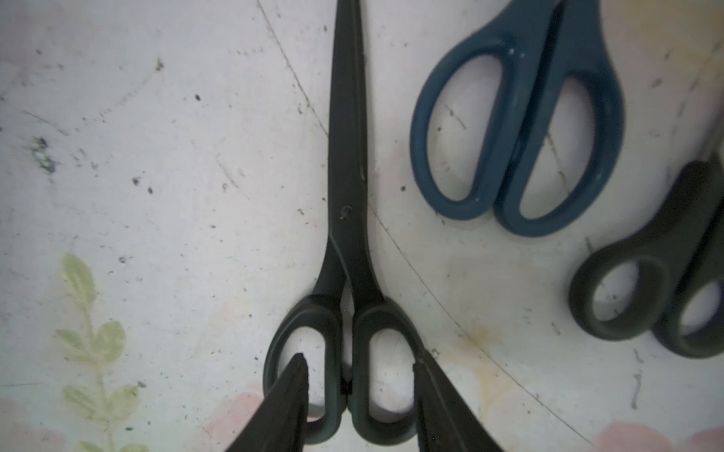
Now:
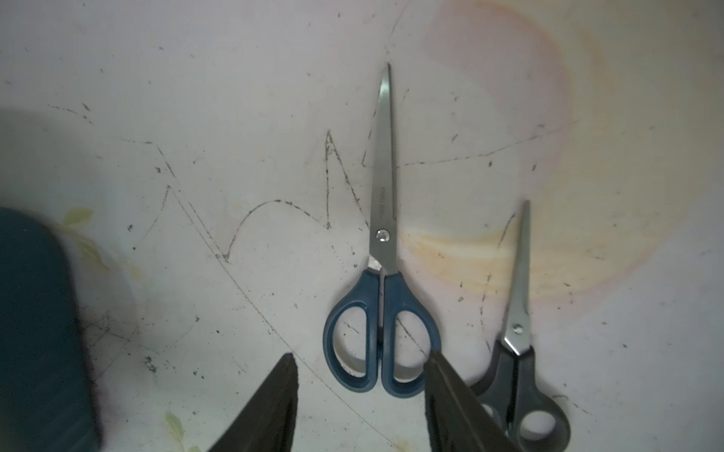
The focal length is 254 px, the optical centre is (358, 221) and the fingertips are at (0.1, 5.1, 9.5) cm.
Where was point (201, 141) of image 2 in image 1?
out of view
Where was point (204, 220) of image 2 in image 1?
out of view
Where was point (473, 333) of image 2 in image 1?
[654, 148]
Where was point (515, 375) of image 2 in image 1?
[717, 213]
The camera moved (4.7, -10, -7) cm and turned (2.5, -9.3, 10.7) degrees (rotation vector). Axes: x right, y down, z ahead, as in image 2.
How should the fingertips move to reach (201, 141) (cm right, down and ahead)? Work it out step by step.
Match in image 1: out of view, so can't triangulate
Estimated depth ≈ 15.1 cm
Right of the camera ≈ -9.3 cm
Down from the camera ≈ -4.4 cm
From the fingertips = (right, down, depth) - fingertips = (-9.3, -4.4, 15.1) - (0.1, 5.1, 9.5) = (-9.4, -9.5, 5.6) cm
Would closing now pinch that exact spot? no
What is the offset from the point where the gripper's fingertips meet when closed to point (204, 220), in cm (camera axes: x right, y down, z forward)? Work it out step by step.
Match in image 1: out of view, so can't triangulate
Estimated depth ≈ 16.1 cm
Right of the camera = (x - centre x) · depth / focal length = (204 - 358) · 16.1 / 254 = -9.8 cm
Down from the camera = (y - centre y) · depth / focal length = (220 - 221) · 16.1 / 254 = -0.1 cm
From the fingertips = (right, down, depth) - fingertips = (-9.8, -0.1, 16.1) - (0.1, 5.1, 9.5) = (-9.9, -5.2, 6.6) cm
Would closing now pinch that exact spot? no
